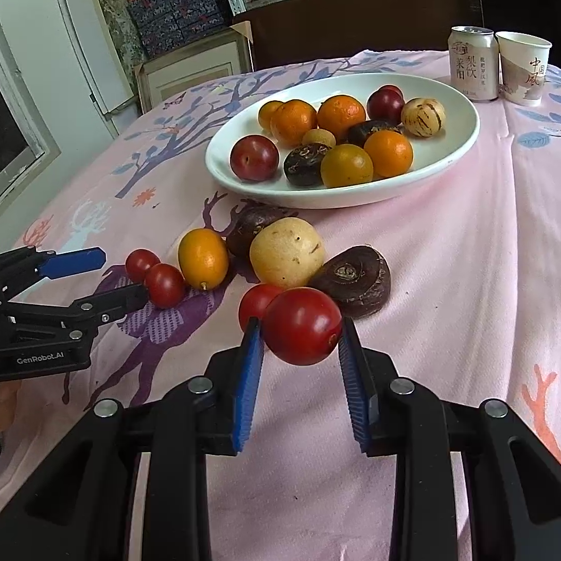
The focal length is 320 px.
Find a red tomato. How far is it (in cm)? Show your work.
Location: (302, 326)
Endpoints: (269, 302), (333, 348)
Span in pixels = √((333 − 269)² + (348 − 302)²) = 79 px
True span ≈ 2.8 cm
Distance = focal length × true span ÷ span in pixels = 320 × 2.8 ÷ 79 = 11.3 cm
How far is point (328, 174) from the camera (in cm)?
21.0
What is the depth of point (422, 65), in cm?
42.7
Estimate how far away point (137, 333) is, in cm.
19.6
